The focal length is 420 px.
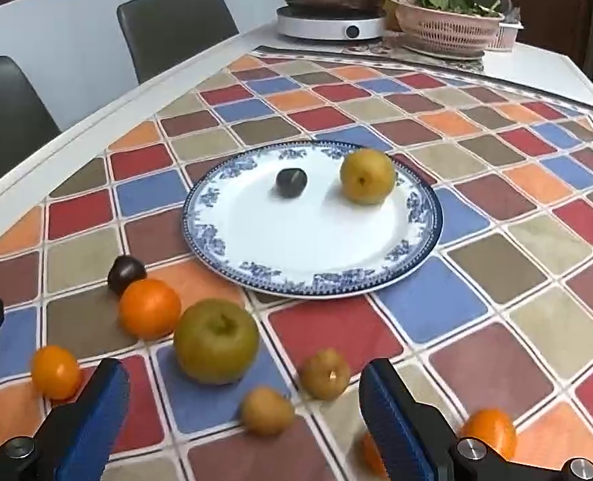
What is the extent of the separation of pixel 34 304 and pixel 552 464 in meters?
0.377

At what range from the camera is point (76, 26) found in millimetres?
982

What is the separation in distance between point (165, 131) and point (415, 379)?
0.424m

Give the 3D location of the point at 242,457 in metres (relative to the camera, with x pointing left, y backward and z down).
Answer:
(0.026, -0.199, 0.115)

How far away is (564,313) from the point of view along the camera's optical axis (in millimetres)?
269

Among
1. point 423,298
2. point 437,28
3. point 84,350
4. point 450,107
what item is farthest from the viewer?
point 437,28

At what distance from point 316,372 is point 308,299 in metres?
0.075

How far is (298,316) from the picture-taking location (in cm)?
27.5

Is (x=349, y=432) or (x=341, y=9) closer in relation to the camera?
(x=349, y=432)

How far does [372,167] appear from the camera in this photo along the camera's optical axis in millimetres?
342

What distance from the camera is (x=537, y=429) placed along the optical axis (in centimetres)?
20.2

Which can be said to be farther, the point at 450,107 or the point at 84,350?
the point at 450,107

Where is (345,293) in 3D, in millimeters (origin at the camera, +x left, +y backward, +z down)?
(-32, -271, 34)

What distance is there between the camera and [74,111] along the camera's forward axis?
42.36 inches

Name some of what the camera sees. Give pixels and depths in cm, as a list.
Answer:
- dark plum (291, 182): 36.6 cm
- blue-rimmed white plate (278, 252): 31.8 cm
- induction cooker (332, 22): 76.8 cm
- yellow pear (367, 176): 34.3 cm
- big green pear (216, 340): 21.1 cm

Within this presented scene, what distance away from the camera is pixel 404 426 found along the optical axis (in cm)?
8.9

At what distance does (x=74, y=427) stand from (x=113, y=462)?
147 millimetres

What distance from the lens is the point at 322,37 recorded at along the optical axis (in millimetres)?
791
